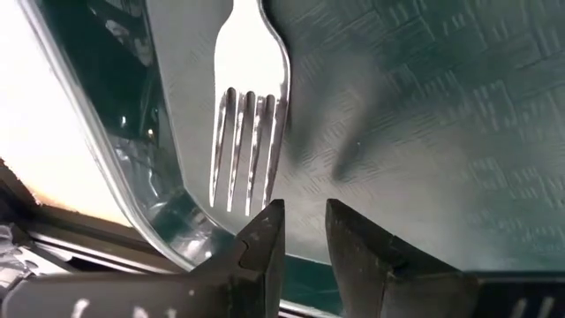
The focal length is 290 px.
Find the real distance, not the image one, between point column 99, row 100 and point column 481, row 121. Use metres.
Roughly 0.129 m

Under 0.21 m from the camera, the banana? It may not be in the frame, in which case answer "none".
none

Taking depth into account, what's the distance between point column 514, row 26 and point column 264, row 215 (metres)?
Roughly 0.082 m

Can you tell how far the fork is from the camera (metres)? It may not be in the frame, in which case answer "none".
Roughly 0.093 m

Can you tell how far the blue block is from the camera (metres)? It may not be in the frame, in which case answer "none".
none

